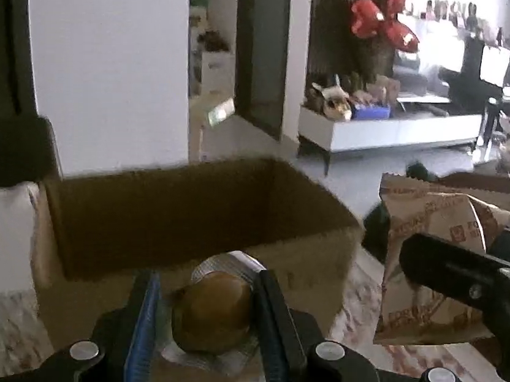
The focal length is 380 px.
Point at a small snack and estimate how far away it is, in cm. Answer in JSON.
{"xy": [211, 310], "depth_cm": 11.1}
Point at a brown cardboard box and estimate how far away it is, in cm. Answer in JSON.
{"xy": [167, 218], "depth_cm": 36.6}
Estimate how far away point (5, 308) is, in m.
0.37
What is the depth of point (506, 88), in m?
2.68
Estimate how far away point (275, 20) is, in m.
2.83
